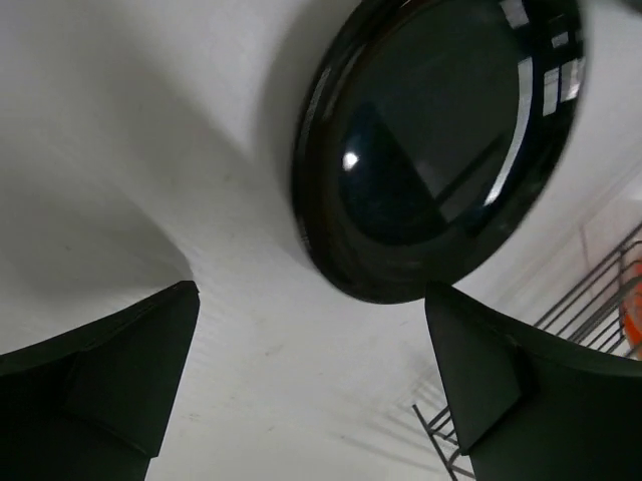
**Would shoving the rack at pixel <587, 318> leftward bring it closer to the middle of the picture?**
Yes.

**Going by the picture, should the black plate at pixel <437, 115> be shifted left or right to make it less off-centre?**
Left.

